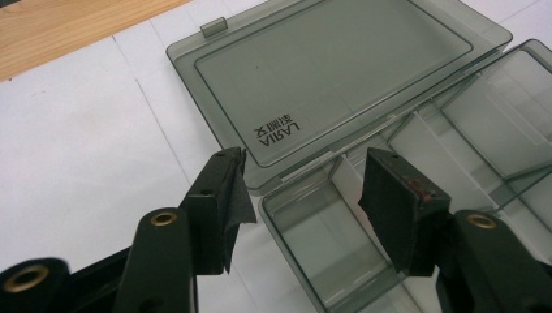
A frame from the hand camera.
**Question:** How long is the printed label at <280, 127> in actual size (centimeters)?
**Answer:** around 2.4 cm

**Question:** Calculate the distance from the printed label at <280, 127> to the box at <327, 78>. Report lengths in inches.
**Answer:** around 2.5 in

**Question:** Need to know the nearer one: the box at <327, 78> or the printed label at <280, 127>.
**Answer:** the printed label

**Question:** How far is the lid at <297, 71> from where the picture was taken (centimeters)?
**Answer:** around 21.3 cm

